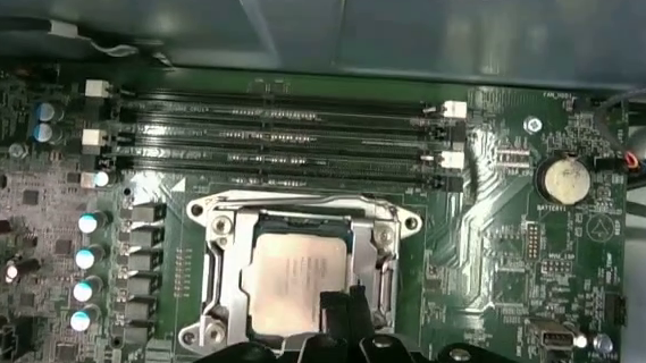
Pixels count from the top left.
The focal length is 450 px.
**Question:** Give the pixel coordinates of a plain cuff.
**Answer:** I can't spot any plain cuff.

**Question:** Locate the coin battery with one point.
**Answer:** (564, 180)

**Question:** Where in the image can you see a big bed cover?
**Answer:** No big bed cover in view, so I can't say.

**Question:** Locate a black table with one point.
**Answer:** There isn't a black table in this view.

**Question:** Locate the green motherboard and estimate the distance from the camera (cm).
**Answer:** (502, 233), 19.8 cm

